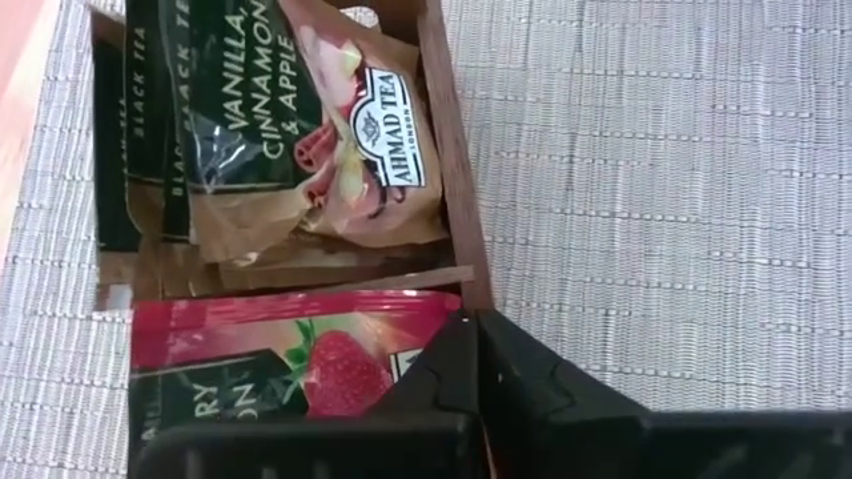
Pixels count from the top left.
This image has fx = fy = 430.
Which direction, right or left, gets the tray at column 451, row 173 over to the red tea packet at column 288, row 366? left
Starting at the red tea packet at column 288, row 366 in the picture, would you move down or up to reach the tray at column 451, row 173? up
